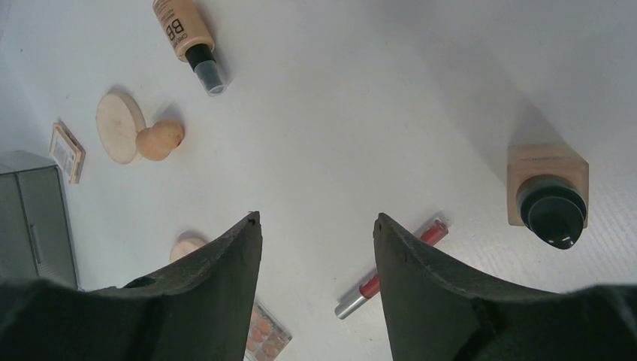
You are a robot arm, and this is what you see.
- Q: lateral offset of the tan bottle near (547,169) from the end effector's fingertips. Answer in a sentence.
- The horizontal offset in the image from the tool tip to the tan bottle near (547,169) is 4.0 in to the right.
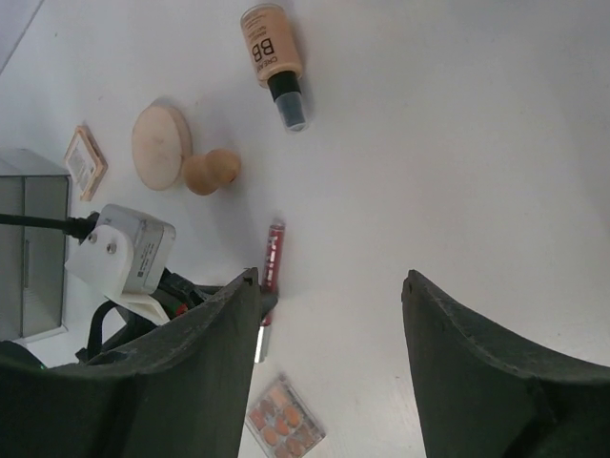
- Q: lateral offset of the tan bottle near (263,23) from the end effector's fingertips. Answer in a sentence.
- The horizontal offset in the image from the tool tip to the tan bottle near (263,23) is 2.1 in to the left.
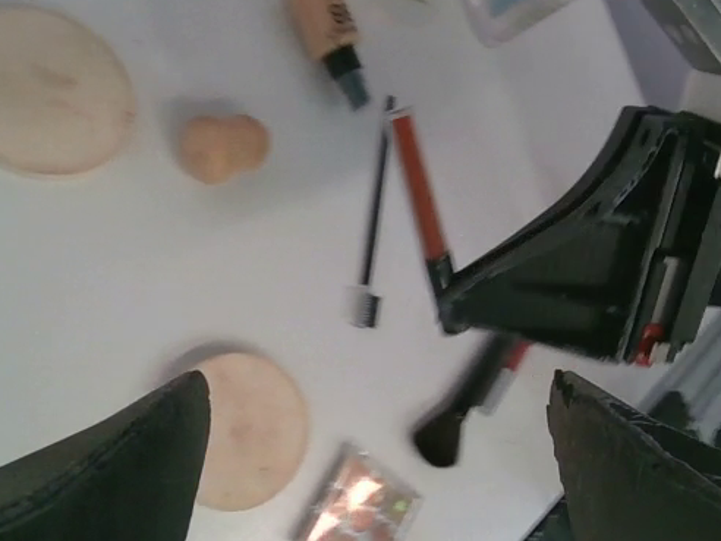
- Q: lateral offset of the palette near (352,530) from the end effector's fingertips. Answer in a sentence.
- The horizontal offset in the image from the tool tip to the palette near (352,530) is 0.7 in to the left.
